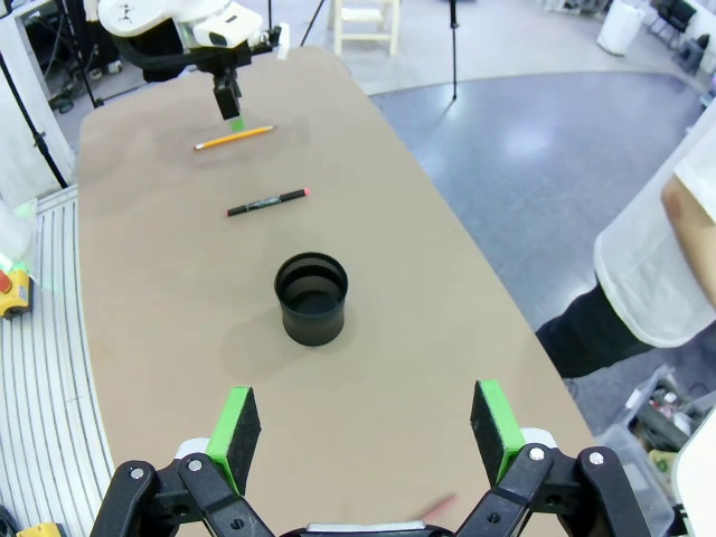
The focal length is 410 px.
Input: How far from the camera would you say point (x=225, y=383) is? Measure in meters. No need to be exact. Reply in plain English.
Output: Roughly 0.49m from the viewpoint.
Input: How far from the camera would you say point (x=600, y=118) is? Measure in meters. No need to be exact. Reply in plain English.
Output: Roughly 2.49m from the viewpoint.
Input: How far from the camera would you say the pencil near (x=233, y=137) is? Measure in meters. No need to be exact. Reply in plain English.
Output: Roughly 0.69m from the viewpoint.
Input: How far from the camera would you say point (x=189, y=363) is? Measure in meters. No need to be exact. Reply in plain English.
Output: Roughly 0.49m from the viewpoint.
Input: How far from the camera would you say point (x=271, y=115) is? Measure in meters. No need to be exact. Reply in plain English.
Output: Roughly 0.73m from the viewpoint.
Input: How far from the camera would you say point (x=100, y=39) is? Measure in meters. No need to be exact. Reply in plain English.
Output: Roughly 2.03m from the viewpoint.
